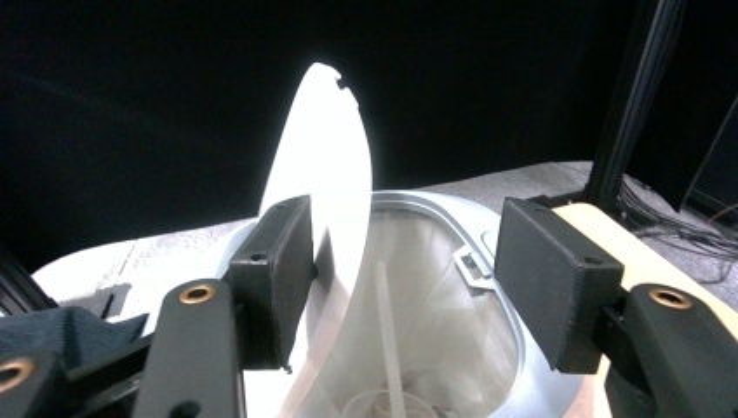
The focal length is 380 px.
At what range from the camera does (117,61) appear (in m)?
1.05

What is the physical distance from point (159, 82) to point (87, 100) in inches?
8.14

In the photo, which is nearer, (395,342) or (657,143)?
(395,342)

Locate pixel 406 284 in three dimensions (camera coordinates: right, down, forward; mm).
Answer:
(32, 64, 317)

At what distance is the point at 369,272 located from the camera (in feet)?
1.03

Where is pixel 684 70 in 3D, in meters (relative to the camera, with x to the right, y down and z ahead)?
(1.032, -0.448, 1.224)

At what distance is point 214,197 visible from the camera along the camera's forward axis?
4.397ft

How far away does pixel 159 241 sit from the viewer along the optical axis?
156.9cm

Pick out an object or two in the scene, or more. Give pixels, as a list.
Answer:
- lid [326, 157]

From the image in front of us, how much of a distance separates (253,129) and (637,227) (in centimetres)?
148.0

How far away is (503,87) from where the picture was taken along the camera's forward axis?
4.431 feet

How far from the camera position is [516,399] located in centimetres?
15.0

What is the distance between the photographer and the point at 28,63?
1.01 m

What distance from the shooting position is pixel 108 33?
3.321 ft

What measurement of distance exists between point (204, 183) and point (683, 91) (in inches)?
64.72

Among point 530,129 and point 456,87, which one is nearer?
point 456,87

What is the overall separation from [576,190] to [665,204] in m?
0.31

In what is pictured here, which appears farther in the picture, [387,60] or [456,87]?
[456,87]
